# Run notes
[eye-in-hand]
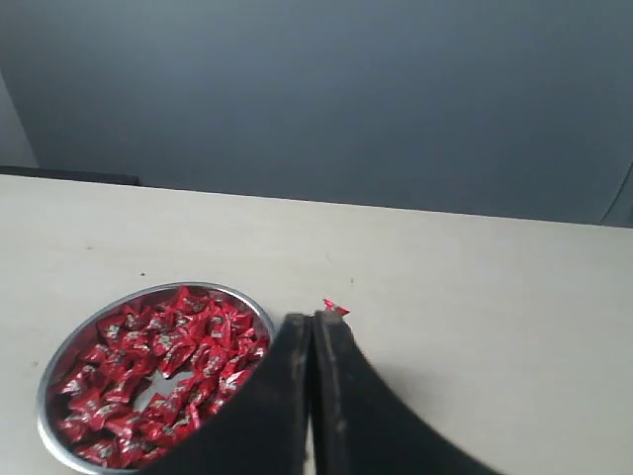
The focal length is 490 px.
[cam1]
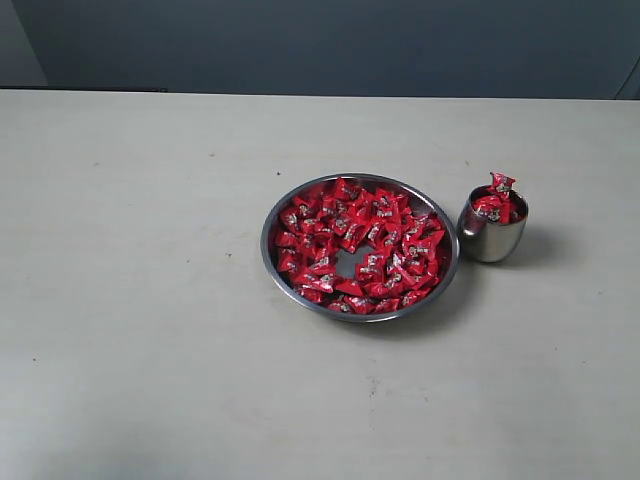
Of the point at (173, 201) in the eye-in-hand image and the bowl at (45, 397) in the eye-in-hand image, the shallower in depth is the bowl at (45, 397) in the eye-in-hand image.
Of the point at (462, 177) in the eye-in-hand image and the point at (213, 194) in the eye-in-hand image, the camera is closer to the point at (213, 194) in the eye-in-hand image.
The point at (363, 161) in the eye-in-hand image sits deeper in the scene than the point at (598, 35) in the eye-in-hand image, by 249 mm.
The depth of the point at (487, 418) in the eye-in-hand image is 478 mm.
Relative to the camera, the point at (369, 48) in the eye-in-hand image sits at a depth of 981 mm.
